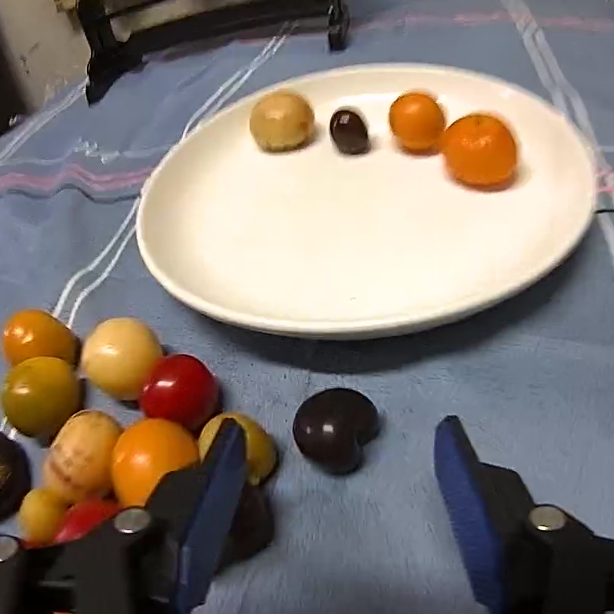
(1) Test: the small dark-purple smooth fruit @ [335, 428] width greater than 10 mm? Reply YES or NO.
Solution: YES
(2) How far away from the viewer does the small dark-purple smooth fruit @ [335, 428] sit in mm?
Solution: 159 mm
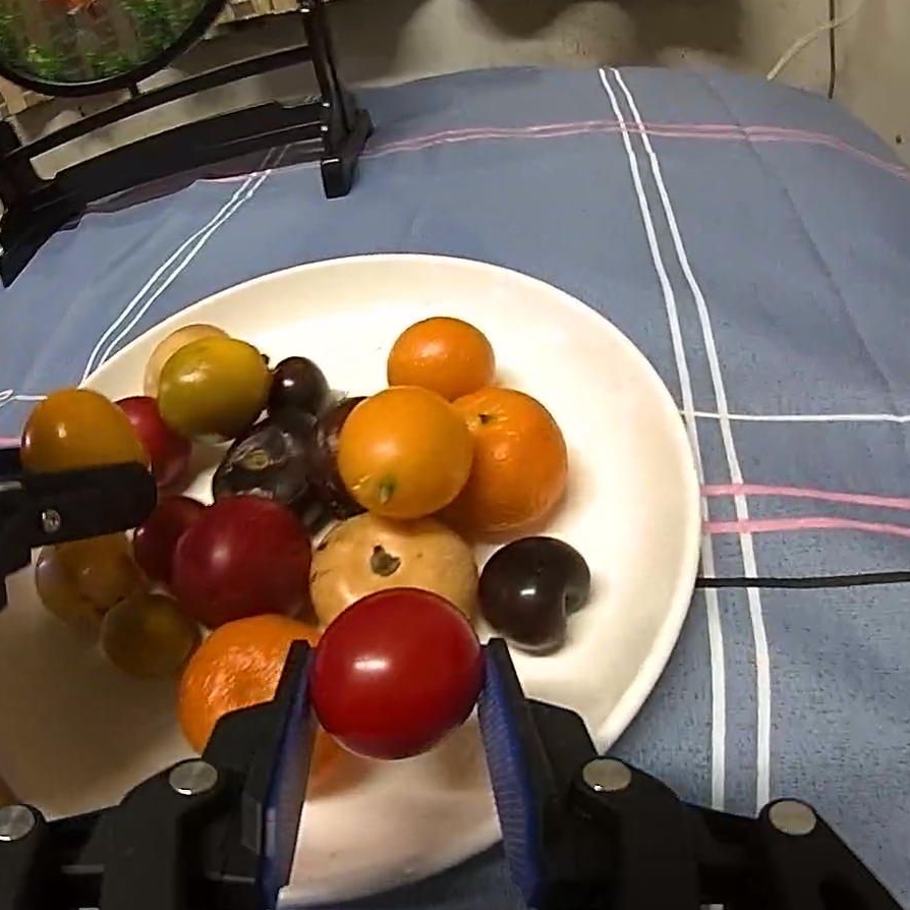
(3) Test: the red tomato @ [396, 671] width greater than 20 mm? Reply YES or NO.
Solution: YES
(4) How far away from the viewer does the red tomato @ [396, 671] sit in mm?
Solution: 103 mm
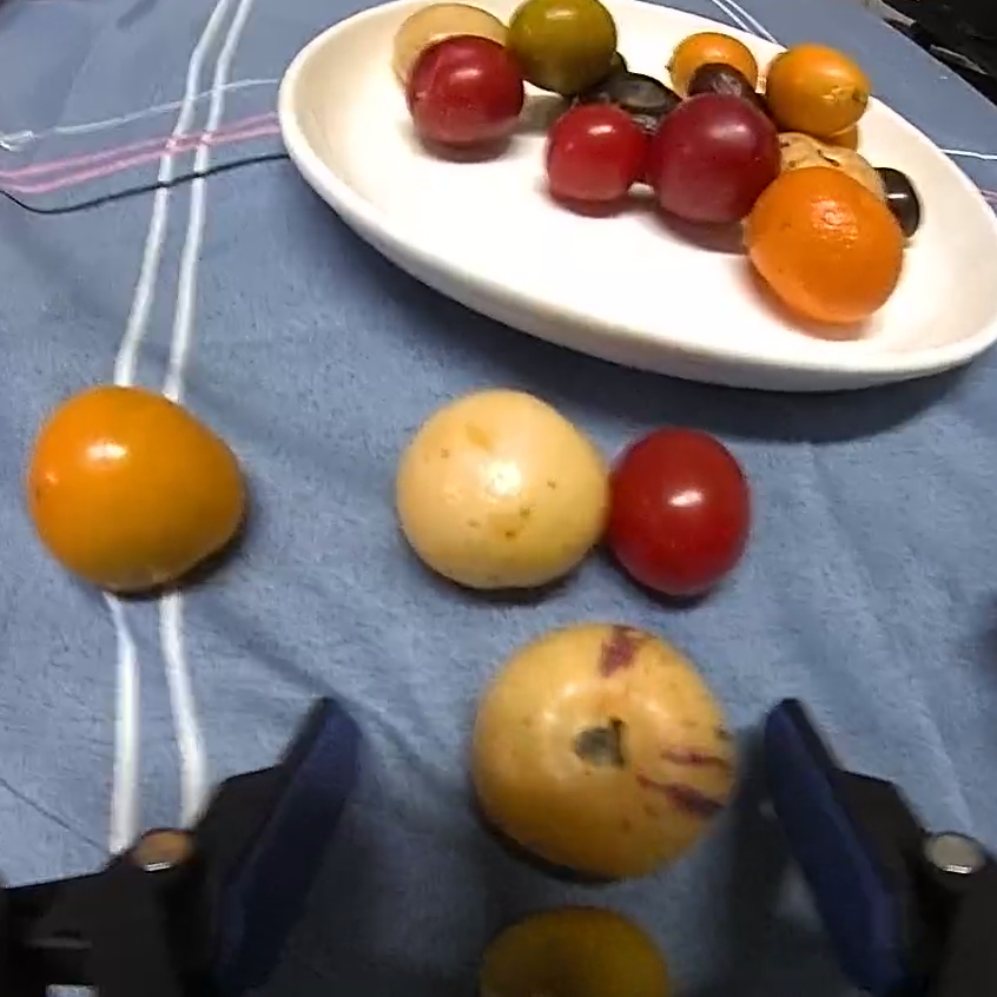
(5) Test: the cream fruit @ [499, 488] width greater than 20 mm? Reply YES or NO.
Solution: YES
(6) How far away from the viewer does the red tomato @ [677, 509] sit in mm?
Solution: 130 mm
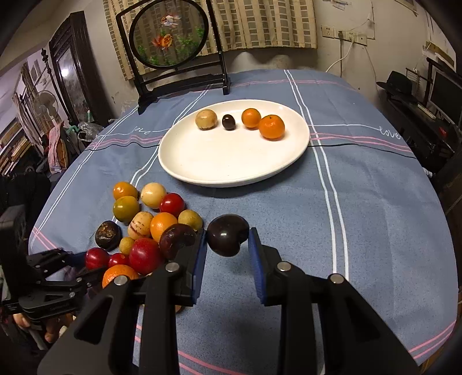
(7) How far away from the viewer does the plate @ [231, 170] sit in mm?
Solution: 258 mm
